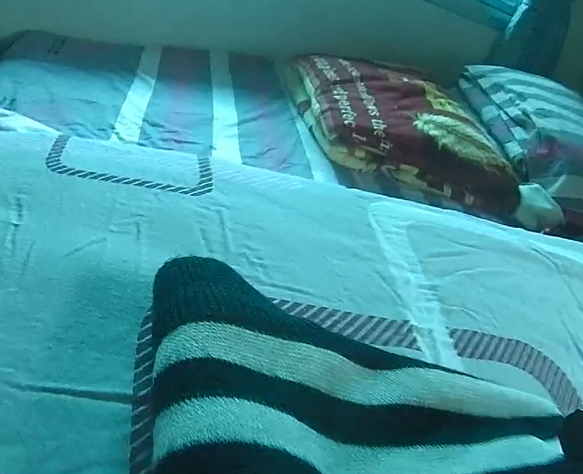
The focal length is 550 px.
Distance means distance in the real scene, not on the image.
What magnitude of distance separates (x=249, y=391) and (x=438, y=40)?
75.10 inches

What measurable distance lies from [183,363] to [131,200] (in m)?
0.16

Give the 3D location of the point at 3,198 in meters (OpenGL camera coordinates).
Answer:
(-0.159, 0.028, -0.280)

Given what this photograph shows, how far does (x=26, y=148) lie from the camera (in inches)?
13.01

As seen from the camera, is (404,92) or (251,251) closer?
(251,251)

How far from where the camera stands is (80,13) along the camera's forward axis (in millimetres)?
1571

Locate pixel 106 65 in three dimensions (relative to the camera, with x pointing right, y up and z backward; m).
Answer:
(-0.485, 0.500, -1.427)

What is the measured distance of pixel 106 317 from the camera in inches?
9.08

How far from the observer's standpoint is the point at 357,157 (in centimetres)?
117.8

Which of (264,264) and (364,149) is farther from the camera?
(364,149)

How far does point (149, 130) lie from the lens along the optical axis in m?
1.10

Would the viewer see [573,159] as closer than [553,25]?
Yes

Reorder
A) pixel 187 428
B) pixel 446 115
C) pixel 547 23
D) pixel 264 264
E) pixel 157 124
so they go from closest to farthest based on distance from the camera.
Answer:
pixel 187 428
pixel 264 264
pixel 157 124
pixel 446 115
pixel 547 23

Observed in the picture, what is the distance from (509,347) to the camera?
0.31 m

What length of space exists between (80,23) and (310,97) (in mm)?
813

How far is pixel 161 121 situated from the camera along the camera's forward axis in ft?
3.82

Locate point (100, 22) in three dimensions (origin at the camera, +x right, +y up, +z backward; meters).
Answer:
(-0.568, 0.717, -1.602)

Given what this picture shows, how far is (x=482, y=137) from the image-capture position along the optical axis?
4.289ft

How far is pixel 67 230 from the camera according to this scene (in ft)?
0.89

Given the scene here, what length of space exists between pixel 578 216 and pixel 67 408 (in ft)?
4.50

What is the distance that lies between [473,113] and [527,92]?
0.19m

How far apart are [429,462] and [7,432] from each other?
152mm

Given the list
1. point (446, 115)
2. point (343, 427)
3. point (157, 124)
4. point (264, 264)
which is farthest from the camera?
point (446, 115)
